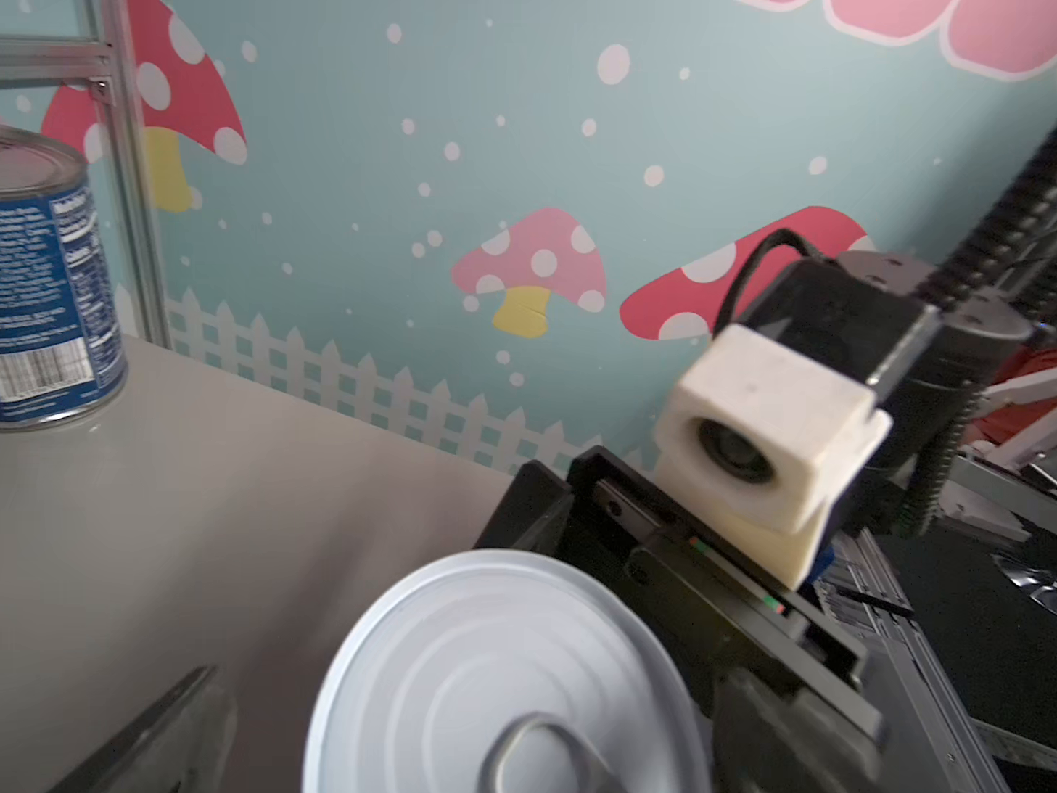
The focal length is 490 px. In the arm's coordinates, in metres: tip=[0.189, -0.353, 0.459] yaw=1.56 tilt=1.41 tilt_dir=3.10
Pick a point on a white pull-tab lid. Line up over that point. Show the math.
White pull-tab lid: at (507, 717)
Spot straight below the gripper: (457, 714)
Offset right in the picture ≈ 0.010 m
Offset up in the picture ≈ 0.000 m
Picture right, in the arm's axes = (cos(yaw), sin(yaw)) = (cos(1.56), sin(1.56)) = (0.011, 1.000)
Picture up, in the arm's axes = (-sin(yaw), cos(yaw)) = (-1.000, 0.011)
Move = offset right × picture right + offset up × picture up = 0.010 × (0.011, 1.000) + 0.000 × (-1.000, 0.011) = (0.000, 0.010) m
Goal = tip + move = (0.189, -0.353) + (0.000, 0.010) = (0.189, -0.343) m
Length of the move = √(0.000² + 0.010²) = 0.010 m
Lined up before moving (within 0.02 m)? 0.010 < 0.02, so yes
